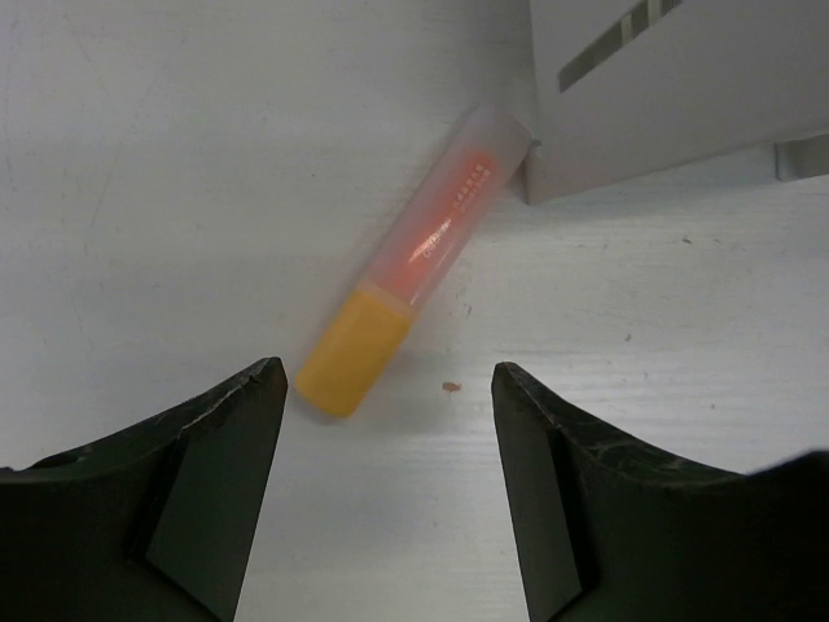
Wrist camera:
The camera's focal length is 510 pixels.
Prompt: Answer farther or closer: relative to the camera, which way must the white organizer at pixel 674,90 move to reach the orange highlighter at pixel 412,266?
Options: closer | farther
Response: farther

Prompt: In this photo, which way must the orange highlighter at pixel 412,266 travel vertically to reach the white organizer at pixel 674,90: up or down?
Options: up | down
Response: up

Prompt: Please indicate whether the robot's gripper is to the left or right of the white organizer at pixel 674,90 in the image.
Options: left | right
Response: left

